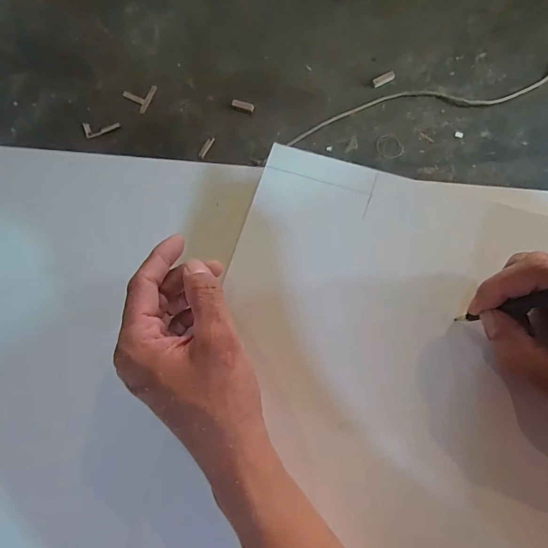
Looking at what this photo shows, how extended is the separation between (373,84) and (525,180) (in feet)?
1.799

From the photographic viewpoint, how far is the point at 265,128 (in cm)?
119.0

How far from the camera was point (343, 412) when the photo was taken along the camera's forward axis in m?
0.257

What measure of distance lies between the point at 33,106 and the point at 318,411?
145.2 cm

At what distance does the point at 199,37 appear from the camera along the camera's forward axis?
48.78 inches

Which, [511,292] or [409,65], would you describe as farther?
[409,65]

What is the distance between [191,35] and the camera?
123.5cm

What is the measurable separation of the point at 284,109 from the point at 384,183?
1036 mm

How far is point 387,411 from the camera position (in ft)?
0.834

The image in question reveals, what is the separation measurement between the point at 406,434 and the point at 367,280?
107 millimetres

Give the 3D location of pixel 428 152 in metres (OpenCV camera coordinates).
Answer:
(0.478, -0.376, 1.151)

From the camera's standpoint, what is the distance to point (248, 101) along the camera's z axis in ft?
3.974

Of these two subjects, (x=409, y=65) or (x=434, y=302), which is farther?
(x=409, y=65)

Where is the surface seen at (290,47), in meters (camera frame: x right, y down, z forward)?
(0.056, -0.758, 1.246)

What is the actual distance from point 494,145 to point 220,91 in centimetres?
87.5

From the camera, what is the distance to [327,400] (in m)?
0.260

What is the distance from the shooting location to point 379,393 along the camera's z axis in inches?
10.15

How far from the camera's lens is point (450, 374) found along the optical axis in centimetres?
25.1

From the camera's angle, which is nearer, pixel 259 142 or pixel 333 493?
pixel 333 493

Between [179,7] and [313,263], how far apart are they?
4.308 feet

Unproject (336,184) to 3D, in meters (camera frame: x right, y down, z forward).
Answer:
(0.047, -0.067, 0.279)

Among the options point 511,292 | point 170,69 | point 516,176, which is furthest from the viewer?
point 170,69

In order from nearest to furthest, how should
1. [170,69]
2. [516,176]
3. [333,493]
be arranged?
[333,493]
[516,176]
[170,69]
